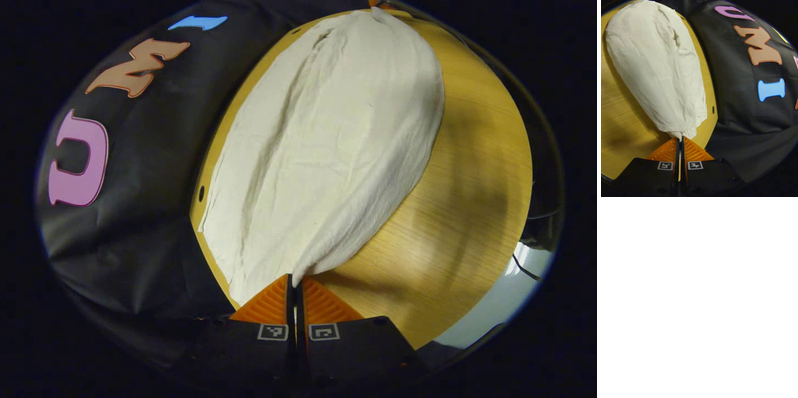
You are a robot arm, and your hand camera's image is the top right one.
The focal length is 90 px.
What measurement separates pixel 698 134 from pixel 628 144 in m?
0.277

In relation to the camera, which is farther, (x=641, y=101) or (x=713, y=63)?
(x=713, y=63)

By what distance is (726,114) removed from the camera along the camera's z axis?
0.731 meters

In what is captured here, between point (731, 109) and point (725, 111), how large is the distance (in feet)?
0.173

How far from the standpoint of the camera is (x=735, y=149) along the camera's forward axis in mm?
645

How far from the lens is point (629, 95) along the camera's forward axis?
0.095m

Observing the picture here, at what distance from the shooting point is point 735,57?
52.6 centimetres

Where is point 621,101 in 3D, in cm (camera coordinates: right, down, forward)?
(-10.2, 0.4, 8.2)

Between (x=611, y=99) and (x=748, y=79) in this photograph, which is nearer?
(x=611, y=99)

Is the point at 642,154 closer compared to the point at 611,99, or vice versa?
the point at 611,99

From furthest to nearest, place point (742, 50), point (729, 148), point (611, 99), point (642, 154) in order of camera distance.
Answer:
point (729, 148), point (742, 50), point (642, 154), point (611, 99)

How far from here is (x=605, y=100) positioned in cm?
5.9

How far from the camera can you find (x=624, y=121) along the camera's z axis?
0.082m

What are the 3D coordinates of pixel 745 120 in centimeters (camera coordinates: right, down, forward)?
(42.2, 21.2, 68.7)

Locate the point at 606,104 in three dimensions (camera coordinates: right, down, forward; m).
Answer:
(-0.112, 0.007, 0.060)

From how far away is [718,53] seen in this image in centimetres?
55.0

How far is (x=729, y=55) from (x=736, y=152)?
0.930 metres

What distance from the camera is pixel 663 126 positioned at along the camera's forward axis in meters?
0.117

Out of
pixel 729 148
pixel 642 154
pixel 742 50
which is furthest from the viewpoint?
pixel 729 148

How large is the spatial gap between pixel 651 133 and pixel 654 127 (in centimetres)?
1.4

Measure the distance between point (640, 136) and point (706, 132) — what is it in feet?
1.199

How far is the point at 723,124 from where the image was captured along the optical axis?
2.566ft
